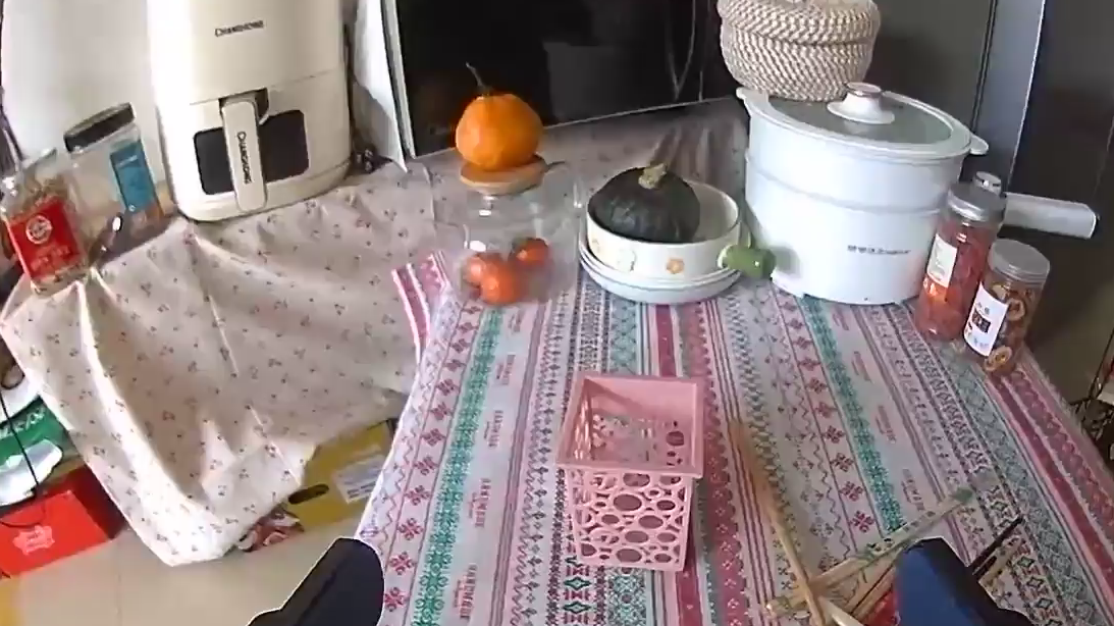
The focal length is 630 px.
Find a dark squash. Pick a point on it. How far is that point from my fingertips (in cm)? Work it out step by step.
Where the fingertips would meet: pixel (643, 528), depth ≈ 13.1 cm
Dark squash: pixel (648, 204), depth ≈ 57.8 cm
Forward = object depth − fingertip depth = 57.8 − 13.1 = 44.7 cm
Right of the fingertips ≈ 0.4 cm
Down from the fingertips ≈ -18.7 cm
Total distance = √(forward² + right² + down²) = √(44.7² + 0.4² + (-18.7)²) = 48.5 cm
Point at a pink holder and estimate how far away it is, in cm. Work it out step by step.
Location: (631, 434)
Edges: (623, 566), (634, 376)
Span in the image = √((634 − 623)² + (566 − 376)²) = 190 px
Physical span ≈ 12.0 cm
Depth = focal length × physical span ÷ span in the image = 630 × 12.0 ÷ 190 = 39.8 cm
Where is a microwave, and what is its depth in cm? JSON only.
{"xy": [580, 11], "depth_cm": 62.7}
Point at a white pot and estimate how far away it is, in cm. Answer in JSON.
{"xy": [846, 181], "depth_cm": 52.5}
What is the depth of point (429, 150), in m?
0.620
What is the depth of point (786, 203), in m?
0.578
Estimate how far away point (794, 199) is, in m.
0.568
